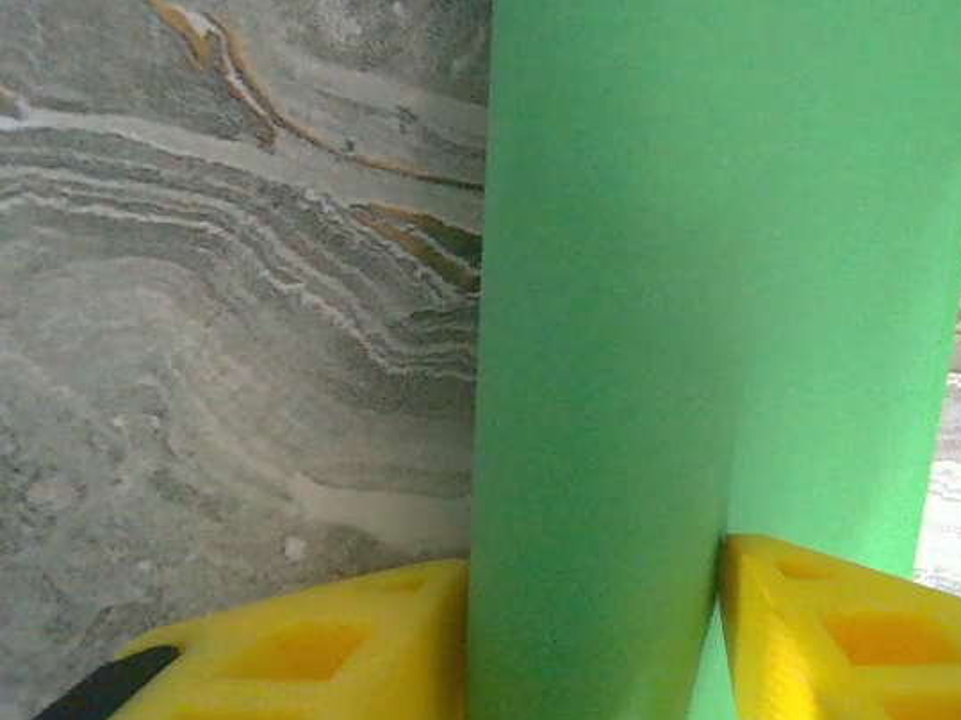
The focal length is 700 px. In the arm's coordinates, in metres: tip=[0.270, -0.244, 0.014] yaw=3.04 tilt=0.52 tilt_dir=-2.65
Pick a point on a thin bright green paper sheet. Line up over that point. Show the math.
Thin bright green paper sheet: at (742, 75)
Spot straight below the gripper: (589, 575)
Error right in the picture ≈ 0.017 m
Error up in the picture ≈ 0.064 m
Picture right, in the arm's axes = (cos(yaw), sin(yaw)) = (cos(3.04), sin(3.04)) = (-0.995, 0.101)
Picture up, in the arm's axes = (-sin(yaw), cos(yaw)) = (-0.101, -0.995)
Move = error right · picture right + error up · picture up = 0.017 · (-0.995, 0.101) + 0.064 · (-0.101, -0.995) = (-0.023, -0.062) m
Goal = tip + move = (0.270, -0.244) + (-0.023, -0.062) = (0.247, -0.306) m
Distance to move = √((-0.023)² + (-0.062)²) = 0.066 m
Lined up before moving (within 0.02 m)? 0.066 ≥ 0.02, so no
